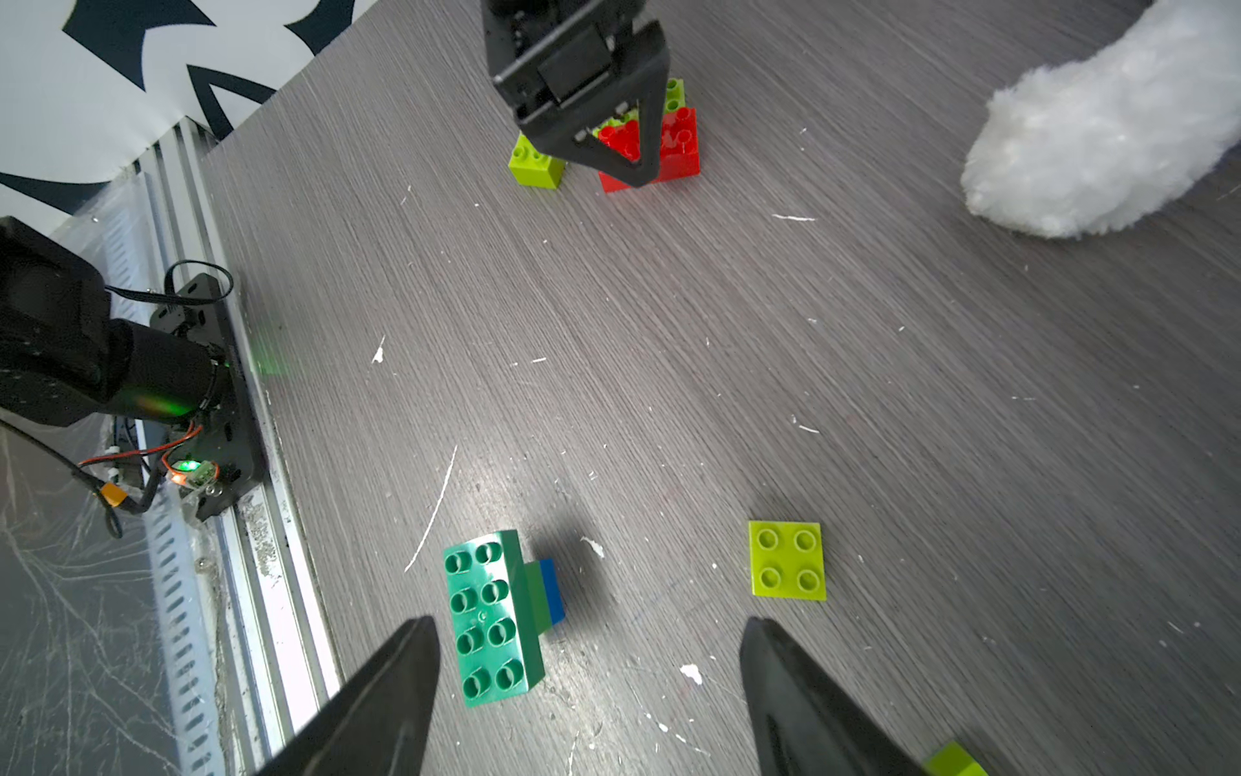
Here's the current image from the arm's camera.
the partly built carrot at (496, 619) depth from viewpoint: 19.3cm
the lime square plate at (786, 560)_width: 3.2cm
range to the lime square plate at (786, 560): 20.2cm
